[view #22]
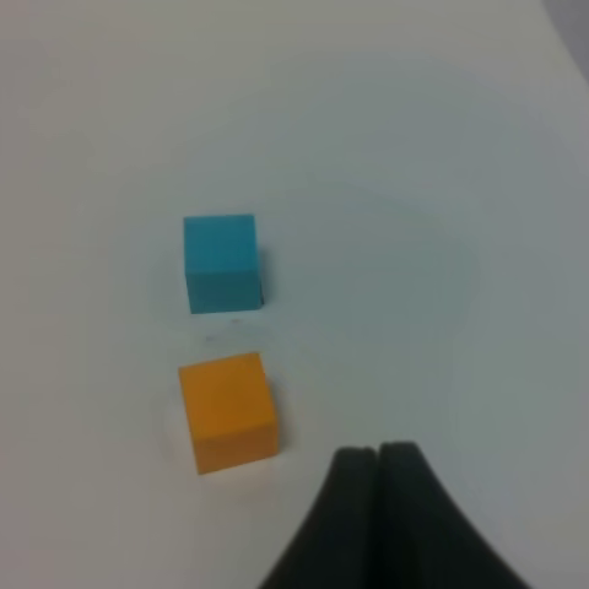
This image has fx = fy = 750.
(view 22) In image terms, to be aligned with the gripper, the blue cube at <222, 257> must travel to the right.
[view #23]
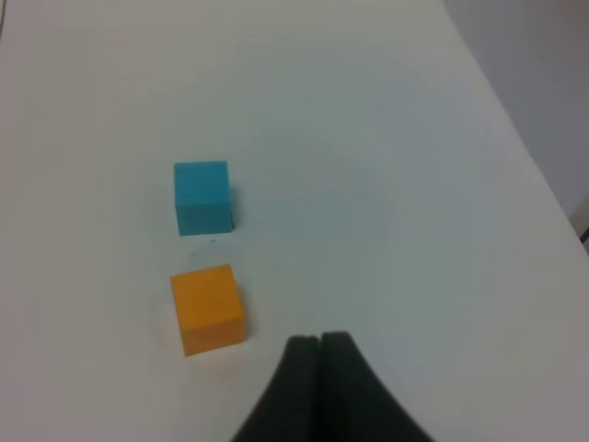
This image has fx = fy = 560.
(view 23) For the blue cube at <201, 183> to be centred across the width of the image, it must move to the right.
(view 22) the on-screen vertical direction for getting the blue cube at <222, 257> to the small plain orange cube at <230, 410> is down
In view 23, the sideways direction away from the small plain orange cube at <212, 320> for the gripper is right.
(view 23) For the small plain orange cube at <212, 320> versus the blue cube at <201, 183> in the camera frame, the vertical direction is down.
